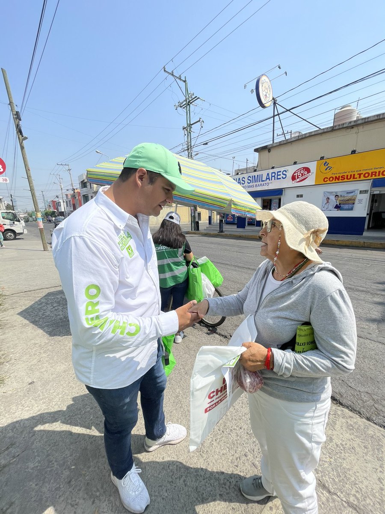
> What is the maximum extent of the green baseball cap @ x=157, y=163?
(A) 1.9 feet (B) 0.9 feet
B
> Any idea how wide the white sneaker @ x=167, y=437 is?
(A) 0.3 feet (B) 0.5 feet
A
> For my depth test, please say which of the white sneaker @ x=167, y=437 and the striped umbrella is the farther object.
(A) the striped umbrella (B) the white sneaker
A
